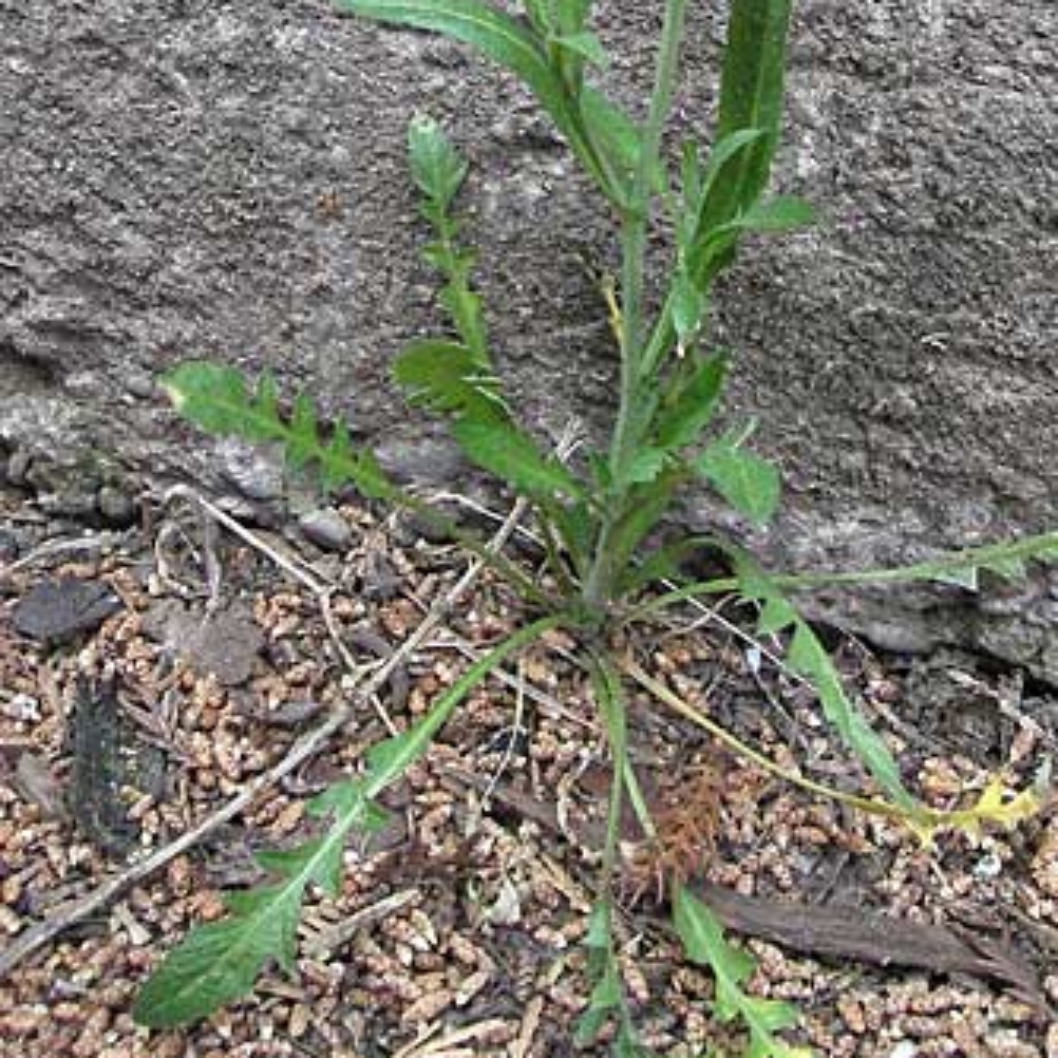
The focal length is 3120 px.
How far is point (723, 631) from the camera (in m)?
0.754
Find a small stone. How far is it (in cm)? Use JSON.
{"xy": [207, 638], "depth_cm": 74.3}
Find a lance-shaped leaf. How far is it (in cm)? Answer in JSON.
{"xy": [299, 872], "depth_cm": 65.7}
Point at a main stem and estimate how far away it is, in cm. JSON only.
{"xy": [673, 14], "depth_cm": 66.3}
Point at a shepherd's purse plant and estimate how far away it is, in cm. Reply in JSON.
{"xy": [644, 191], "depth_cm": 68.0}
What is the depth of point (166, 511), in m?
0.779
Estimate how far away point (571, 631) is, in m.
0.744
